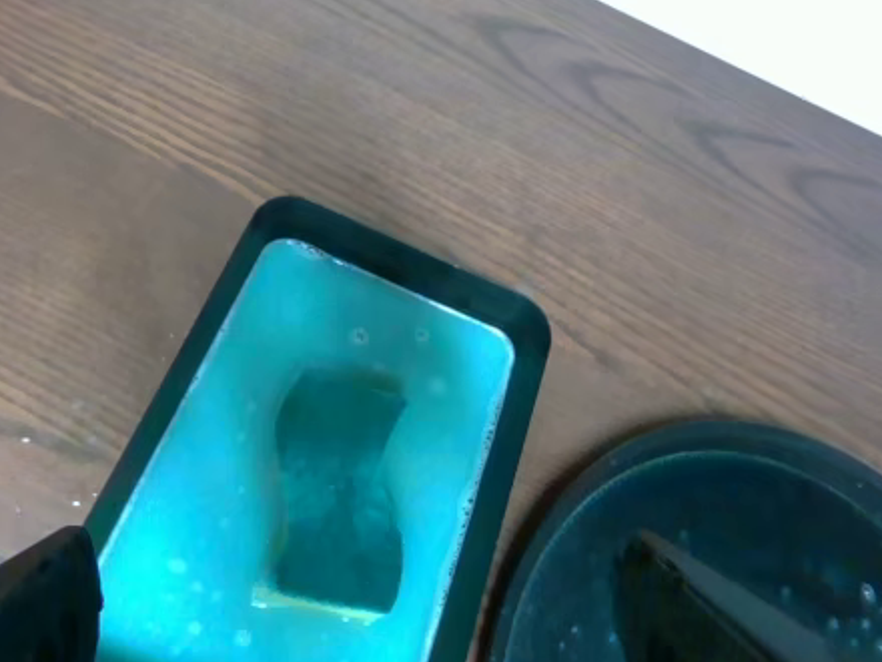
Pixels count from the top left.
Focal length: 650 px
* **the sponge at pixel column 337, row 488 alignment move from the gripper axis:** 1 cm to the left, 14 cm down
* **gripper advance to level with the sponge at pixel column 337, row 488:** 19 cm
